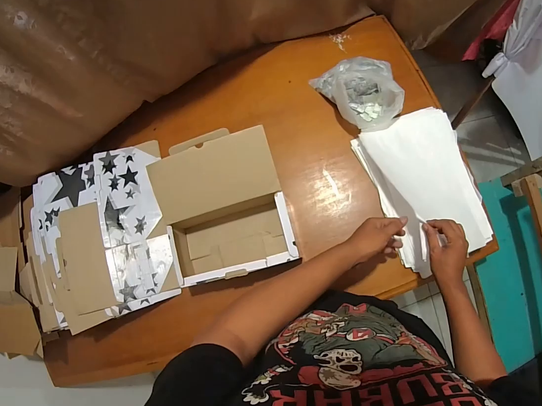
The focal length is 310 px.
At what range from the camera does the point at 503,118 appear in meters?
1.35

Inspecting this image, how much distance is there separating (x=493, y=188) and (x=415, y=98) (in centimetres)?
38.9

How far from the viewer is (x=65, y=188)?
71.0cm

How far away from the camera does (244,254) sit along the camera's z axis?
0.73m

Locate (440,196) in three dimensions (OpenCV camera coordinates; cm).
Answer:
(38.8, -2.4, 62.9)

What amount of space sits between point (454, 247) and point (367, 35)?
2.151 ft

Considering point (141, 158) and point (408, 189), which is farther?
point (141, 158)

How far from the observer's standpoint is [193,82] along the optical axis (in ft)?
2.91

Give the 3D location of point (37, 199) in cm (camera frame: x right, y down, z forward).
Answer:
(-68.2, -3.2, 69.3)

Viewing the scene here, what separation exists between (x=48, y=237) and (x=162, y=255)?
0.34 meters

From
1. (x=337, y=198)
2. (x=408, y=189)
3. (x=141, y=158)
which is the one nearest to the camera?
(x=408, y=189)

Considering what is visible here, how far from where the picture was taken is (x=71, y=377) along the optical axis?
30.51 inches

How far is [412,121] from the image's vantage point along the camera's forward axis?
0.68m

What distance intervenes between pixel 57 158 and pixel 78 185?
11.9 centimetres

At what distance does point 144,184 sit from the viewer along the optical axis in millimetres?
789

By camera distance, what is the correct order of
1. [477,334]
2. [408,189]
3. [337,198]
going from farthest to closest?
[337,198] > [408,189] > [477,334]

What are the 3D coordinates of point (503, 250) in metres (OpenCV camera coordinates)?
(0.709, 0.130, 0.731)

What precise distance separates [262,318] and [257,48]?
0.80 m

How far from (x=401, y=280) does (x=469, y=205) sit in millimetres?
249

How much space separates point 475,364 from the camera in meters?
0.36

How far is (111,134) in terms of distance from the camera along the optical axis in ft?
2.88
